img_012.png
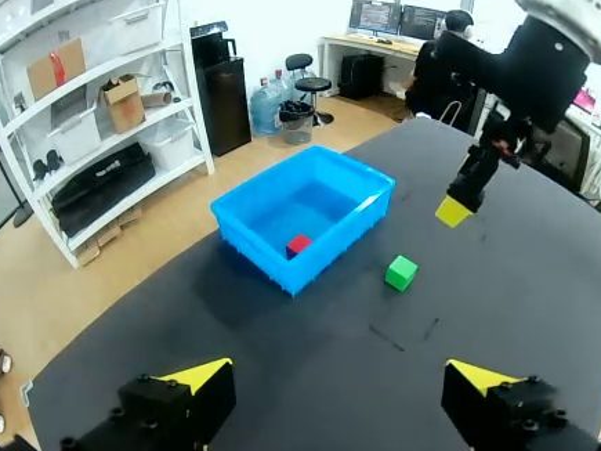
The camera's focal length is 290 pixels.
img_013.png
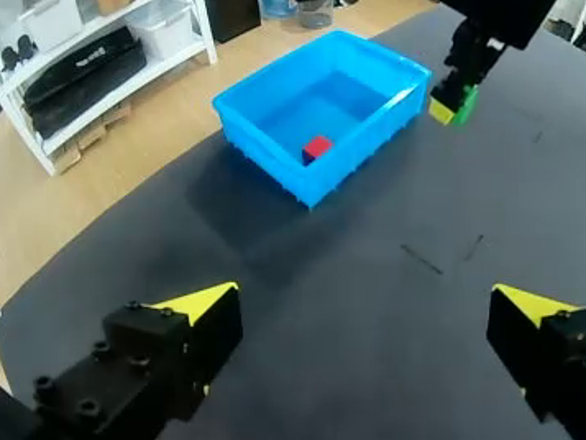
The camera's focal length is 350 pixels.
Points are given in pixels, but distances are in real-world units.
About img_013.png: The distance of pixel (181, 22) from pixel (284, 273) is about 169cm.
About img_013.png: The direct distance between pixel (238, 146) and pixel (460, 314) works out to 32cm.
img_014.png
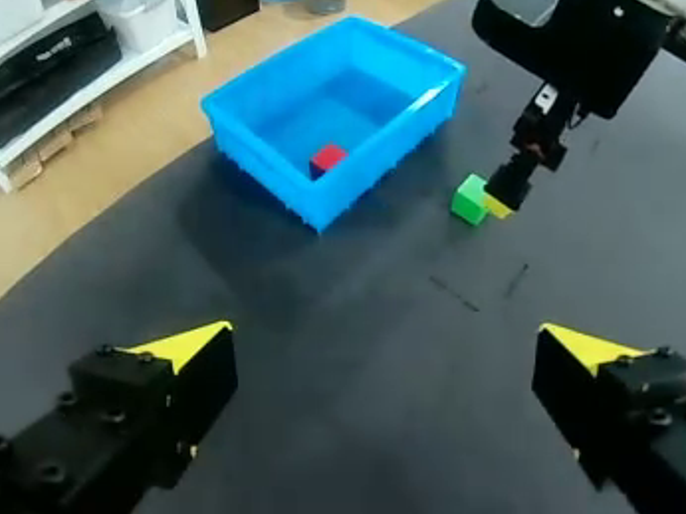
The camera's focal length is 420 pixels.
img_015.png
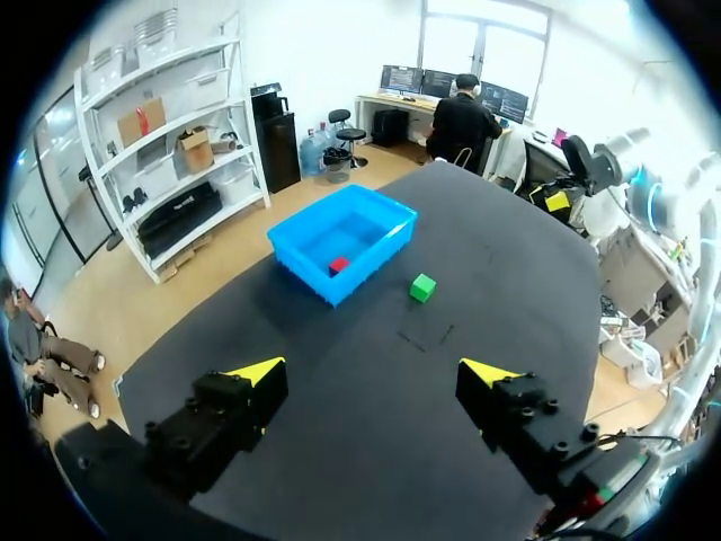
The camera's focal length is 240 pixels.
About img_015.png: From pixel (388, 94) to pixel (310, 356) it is 300cm.
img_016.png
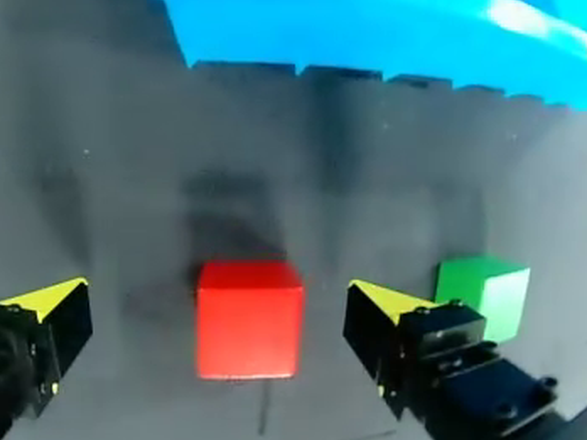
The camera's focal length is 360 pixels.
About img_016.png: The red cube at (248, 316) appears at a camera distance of 9cm.
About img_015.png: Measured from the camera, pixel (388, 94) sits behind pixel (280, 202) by 42cm.
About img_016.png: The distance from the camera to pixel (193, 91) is 11cm.
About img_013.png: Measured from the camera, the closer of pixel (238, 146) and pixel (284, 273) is pixel (284, 273).
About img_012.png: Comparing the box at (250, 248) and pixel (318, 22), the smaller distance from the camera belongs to the box at (250, 248).
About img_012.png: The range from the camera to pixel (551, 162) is 107cm.
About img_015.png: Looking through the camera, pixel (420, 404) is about 28cm away.
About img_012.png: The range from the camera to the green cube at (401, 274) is 35cm.
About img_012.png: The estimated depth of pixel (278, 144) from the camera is 216cm.
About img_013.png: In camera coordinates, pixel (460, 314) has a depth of 29cm.
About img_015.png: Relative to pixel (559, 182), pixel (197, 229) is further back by 103cm.
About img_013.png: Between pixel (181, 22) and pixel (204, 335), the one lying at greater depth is pixel (181, 22).
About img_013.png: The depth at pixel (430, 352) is 28cm.
